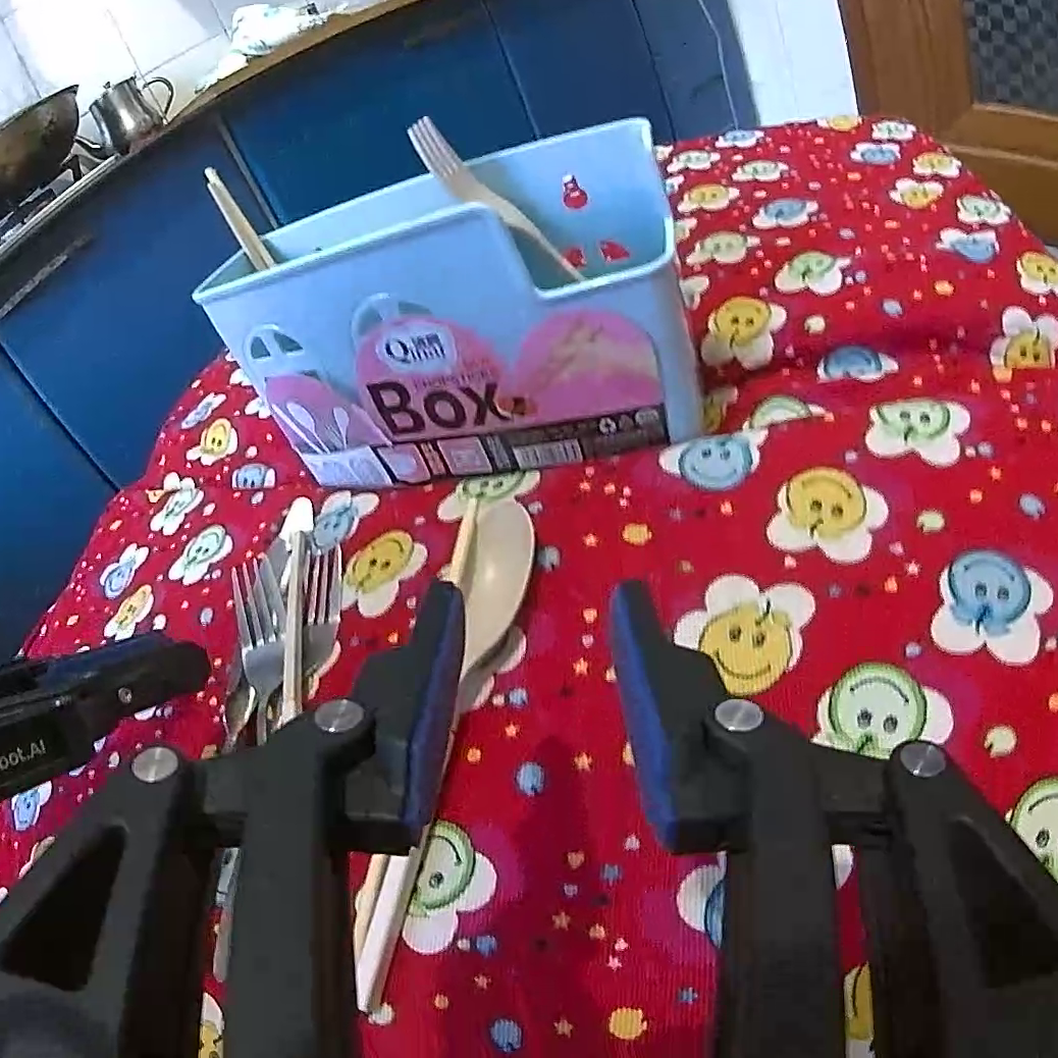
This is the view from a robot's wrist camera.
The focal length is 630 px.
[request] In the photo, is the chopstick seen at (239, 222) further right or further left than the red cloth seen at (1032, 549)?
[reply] left
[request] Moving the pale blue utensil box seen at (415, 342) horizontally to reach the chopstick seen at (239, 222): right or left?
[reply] left
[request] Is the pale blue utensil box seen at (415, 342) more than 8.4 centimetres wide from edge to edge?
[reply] Yep.
